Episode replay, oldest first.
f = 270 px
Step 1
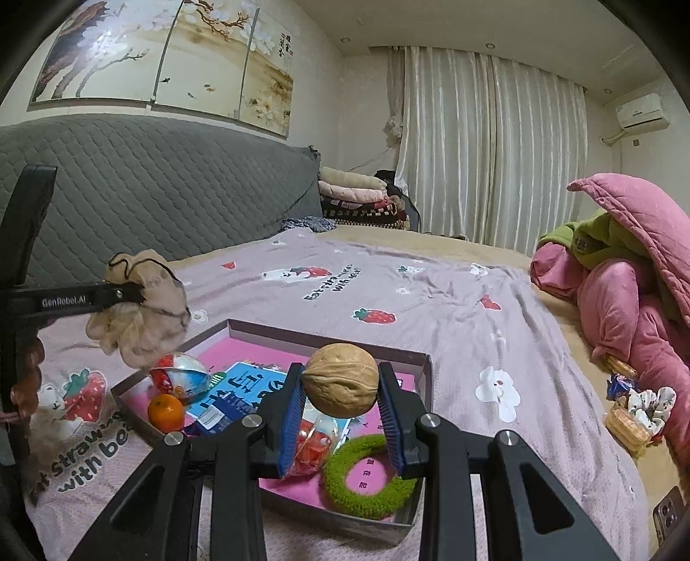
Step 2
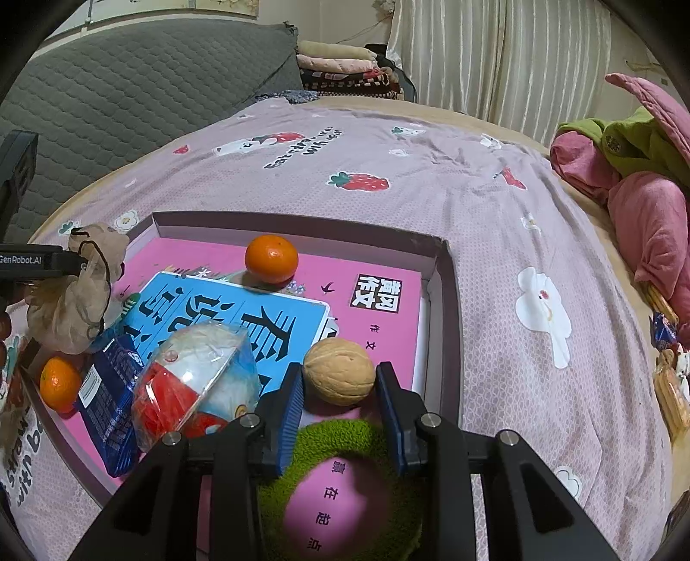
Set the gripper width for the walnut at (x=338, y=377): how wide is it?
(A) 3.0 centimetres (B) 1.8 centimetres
(A) 3.0 centimetres
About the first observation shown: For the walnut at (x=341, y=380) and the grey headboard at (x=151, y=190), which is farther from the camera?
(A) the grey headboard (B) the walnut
(A) the grey headboard
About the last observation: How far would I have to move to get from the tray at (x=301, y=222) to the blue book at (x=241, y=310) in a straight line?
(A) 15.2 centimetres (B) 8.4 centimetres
(B) 8.4 centimetres
